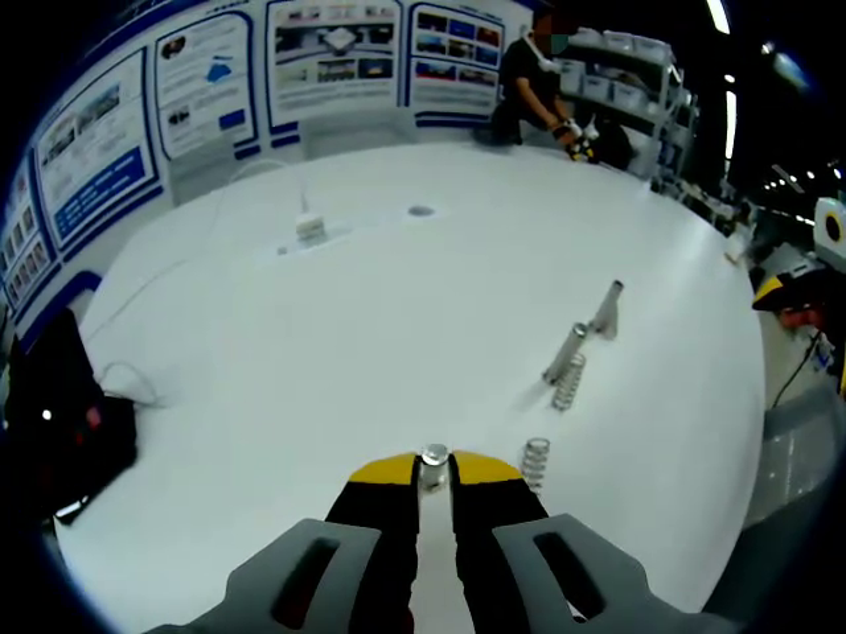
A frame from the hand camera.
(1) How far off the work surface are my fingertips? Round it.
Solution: around 0.05 meters
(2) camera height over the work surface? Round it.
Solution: around 0.17 meters
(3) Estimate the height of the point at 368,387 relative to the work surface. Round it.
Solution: around 0.00 meters
